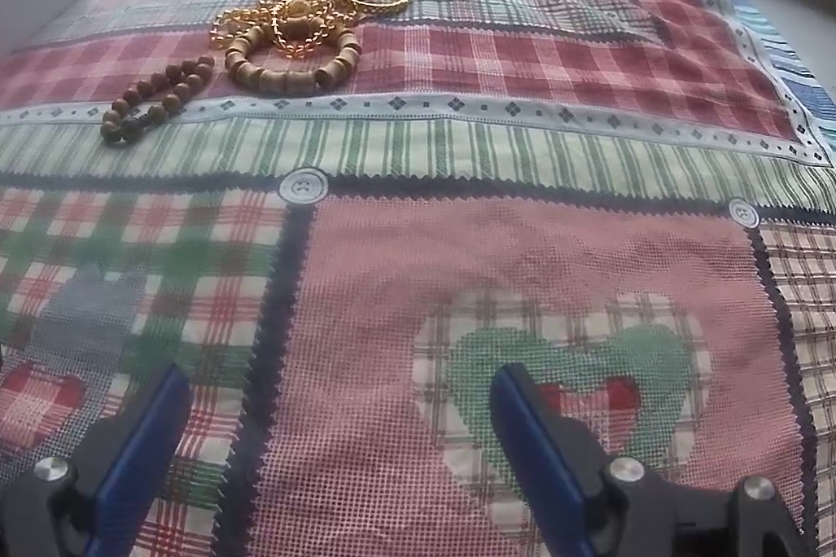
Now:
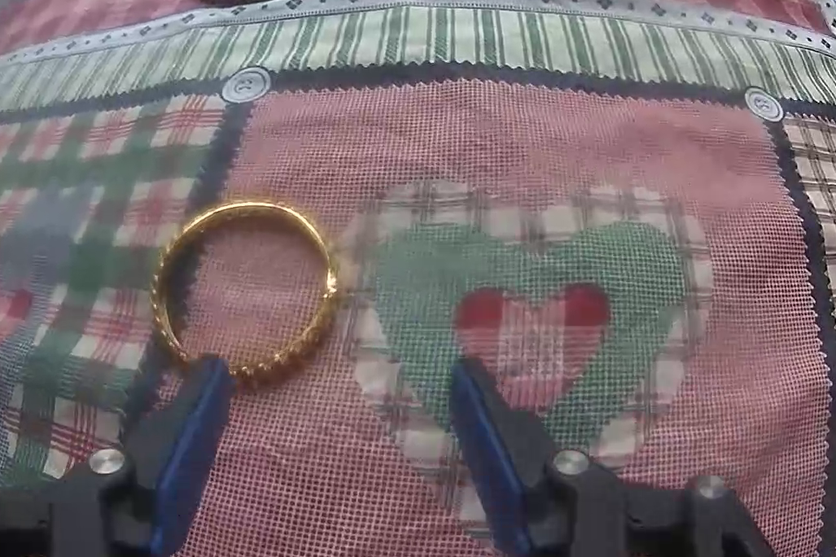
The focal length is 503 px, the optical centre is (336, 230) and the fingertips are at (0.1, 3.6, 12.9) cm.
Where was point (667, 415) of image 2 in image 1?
[684, 473]
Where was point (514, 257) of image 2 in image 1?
[565, 357]
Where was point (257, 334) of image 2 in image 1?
[349, 428]
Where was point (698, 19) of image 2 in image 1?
[690, 137]
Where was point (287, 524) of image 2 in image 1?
out of view
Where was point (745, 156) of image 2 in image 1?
[730, 261]
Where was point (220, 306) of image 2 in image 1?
[307, 404]
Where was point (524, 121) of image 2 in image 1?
[560, 237]
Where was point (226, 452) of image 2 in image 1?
[332, 538]
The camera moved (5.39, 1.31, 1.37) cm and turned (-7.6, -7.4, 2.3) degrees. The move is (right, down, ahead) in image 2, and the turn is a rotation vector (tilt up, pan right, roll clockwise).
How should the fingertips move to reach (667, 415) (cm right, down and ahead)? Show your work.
Match in image 1: (684, 473)
Lens distortion: too large to triangulate
Depth by eye ≈ 11.4 cm
Right of the camera ≈ 9.5 cm
Down from the camera ≈ 5.3 cm
From the fingertips = (right, down, depth) − fingertips = (9.5, 5.3, 11.4) − (0.1, 3.6, 12.9) = (9.4, 1.7, -1.5) cm
Is that point where the fingertips would close? no
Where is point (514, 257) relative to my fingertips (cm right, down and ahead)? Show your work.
Match in image 1: (565, 357)
Lens distortion: too large to triangulate
Depth by eye ≈ 15.1 cm
Right of the camera ≈ 5.6 cm
Down from the camera ≈ 0.9 cm
From the fingertips = (right, down, depth) − fingertips = (5.6, 0.9, 15.1) − (0.1, 3.6, 12.9) = (5.5, -2.7, 2.2) cm
Is that point where the fingertips would close? no
